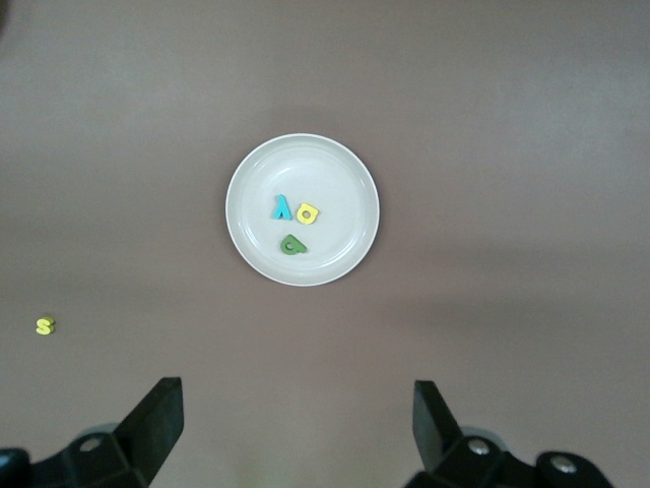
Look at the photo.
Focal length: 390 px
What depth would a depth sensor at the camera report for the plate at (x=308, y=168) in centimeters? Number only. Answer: 51.4
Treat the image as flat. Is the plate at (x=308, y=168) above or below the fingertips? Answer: above
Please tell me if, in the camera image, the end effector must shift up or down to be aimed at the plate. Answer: up
